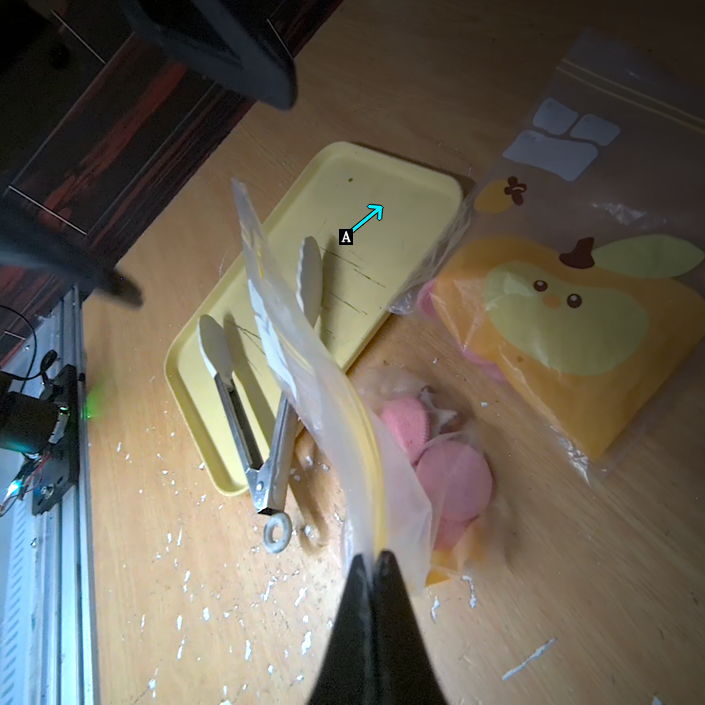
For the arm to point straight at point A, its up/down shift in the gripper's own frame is 34 millimetres up.
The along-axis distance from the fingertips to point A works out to 322 millimetres.
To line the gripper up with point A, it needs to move 11 millimetres to the right.
